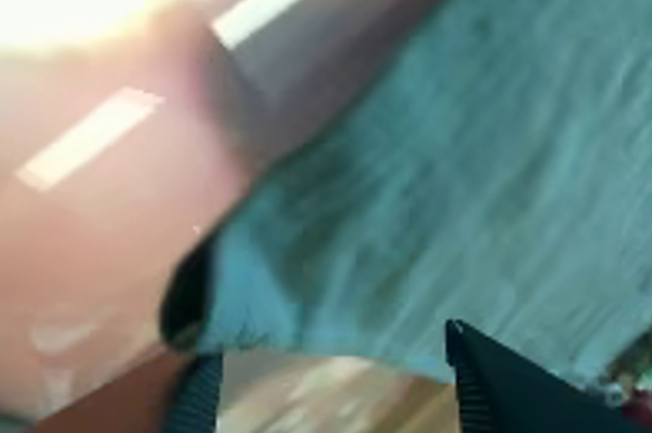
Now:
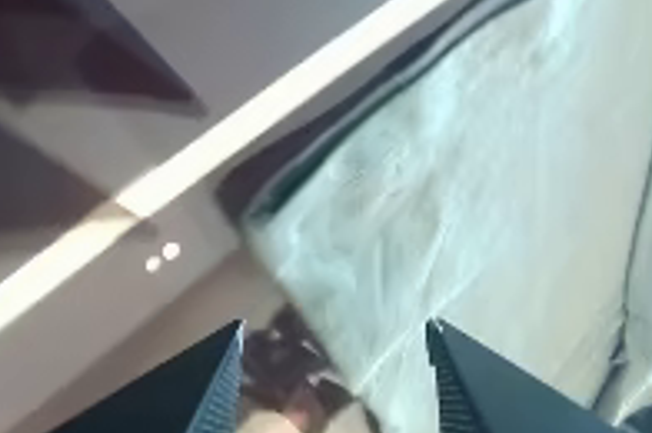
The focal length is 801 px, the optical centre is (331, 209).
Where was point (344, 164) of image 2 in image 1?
[450, 21]
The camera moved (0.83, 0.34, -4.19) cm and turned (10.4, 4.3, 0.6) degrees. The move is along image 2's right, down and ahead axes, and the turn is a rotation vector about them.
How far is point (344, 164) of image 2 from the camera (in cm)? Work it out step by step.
Match in image 1: (450, 21)
Lens distortion: small
Corrected for the turn = (450, 21) rotated by (-10.4, -4.3, -0.6) degrees = (386, 170)
Shift in x = 386 - 344 = 42 px
Pixels from centre = 386 - 331 = 55 px
Depth = (focal length · move right - pixels from centre · move ahead) / shift = (801 · 0.83 - 55 · (-4.19)) / 42 = (664.83 - (-230.45)) / 42 = 895.28 / 42 = 21.3 cm
